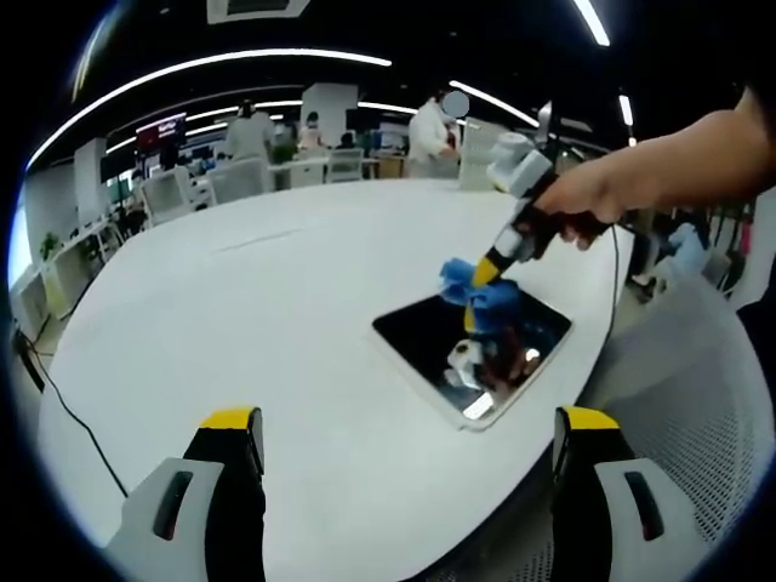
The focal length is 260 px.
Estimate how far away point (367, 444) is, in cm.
16.7
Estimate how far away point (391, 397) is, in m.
0.207
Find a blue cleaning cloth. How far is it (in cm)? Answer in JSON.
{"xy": [494, 302], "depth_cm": 29.3}
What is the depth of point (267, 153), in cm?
187.8
